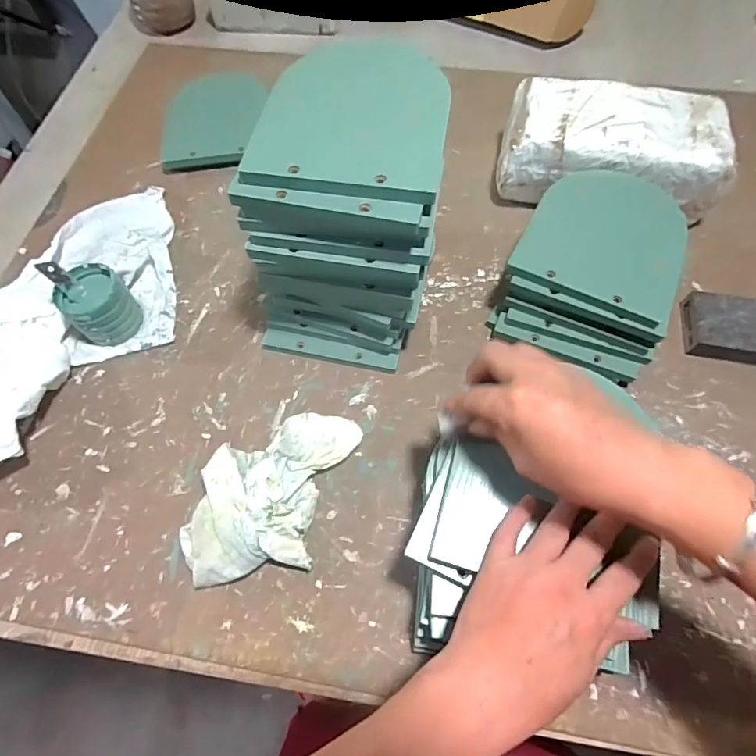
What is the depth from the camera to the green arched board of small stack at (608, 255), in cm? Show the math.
Opposite edges: (538, 205), (680, 284)
Actual size across the line of sight ≈ 16.6 cm
Size in the image = √((680 - 538)² + (284 - 205)²) = 162 px
Focal length ≈ 470 px
Depth = focal length · actual size / size in the image = 470 · 16.6 / 162 = 48.2 cm
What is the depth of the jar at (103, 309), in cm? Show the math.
Opposite edges: (72, 268), (123, 343)
Actual size across the line of sight ≈ 9.7 cm
Size in the image = √((123 - 72)² + (343 - 268)²) = 91 px
Depth = focal length · actual size / size in the image = 470 · 9.7 / 91 = 50.1 cm
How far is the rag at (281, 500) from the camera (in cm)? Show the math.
Opposite edges: (193, 585), (359, 427)
Actual size across the line of sight ≈ 21.0 cm
Size in the image = √((359 - 193)² + (585 - 427)²) = 229 px
Depth = focal length · actual size / size in the image = 470 · 21.0 / 229 = 43.1 cm
